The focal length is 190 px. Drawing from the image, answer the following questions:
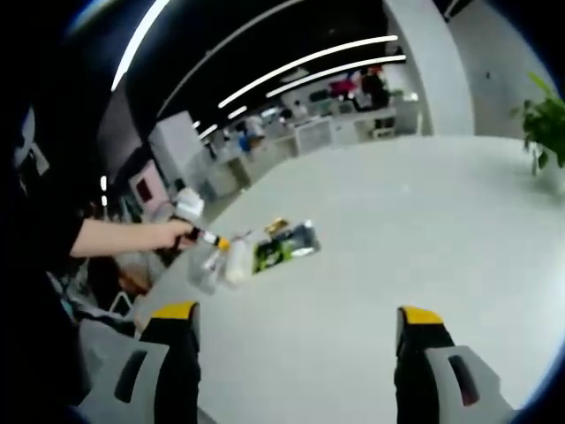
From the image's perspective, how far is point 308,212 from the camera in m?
0.518

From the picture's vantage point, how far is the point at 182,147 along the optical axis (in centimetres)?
358.1

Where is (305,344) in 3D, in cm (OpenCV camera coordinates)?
(1.7, 17.2, 21.9)

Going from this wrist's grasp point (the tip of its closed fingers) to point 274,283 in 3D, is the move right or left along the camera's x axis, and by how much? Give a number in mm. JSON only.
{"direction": "left", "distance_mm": 47}

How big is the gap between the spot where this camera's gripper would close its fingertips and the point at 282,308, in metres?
0.186

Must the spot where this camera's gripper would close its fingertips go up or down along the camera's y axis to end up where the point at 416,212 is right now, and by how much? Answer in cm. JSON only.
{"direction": "up", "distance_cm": 7.4}

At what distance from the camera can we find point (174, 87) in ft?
8.036

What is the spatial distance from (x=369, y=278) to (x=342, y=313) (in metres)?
0.072

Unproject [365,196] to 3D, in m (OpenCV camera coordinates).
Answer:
(0.192, -0.066, 0.476)

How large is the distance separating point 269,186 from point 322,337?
0.714 meters

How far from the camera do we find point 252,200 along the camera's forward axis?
78.6 cm

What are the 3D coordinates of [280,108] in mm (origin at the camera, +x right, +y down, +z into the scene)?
(-363, -3077, 4446)

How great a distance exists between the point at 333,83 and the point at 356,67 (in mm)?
792

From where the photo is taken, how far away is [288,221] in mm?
518

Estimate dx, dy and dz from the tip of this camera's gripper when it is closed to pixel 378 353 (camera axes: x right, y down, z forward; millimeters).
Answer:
(93, 108, 43)

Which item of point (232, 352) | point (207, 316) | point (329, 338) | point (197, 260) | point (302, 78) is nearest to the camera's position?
point (329, 338)

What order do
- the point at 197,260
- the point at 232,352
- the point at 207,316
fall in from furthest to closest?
the point at 197,260 > the point at 207,316 > the point at 232,352

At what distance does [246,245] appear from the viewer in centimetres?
49.6

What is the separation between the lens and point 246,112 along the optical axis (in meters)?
4.512

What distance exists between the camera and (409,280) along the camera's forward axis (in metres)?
0.236

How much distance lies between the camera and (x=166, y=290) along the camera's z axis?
45.6cm

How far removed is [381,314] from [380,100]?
4.500 m

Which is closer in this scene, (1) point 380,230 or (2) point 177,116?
(1) point 380,230

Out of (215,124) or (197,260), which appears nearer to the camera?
(197,260)

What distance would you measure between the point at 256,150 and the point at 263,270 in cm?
260.4

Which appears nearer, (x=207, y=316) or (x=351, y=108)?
(x=207, y=316)

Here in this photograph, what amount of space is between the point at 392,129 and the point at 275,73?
378.6cm
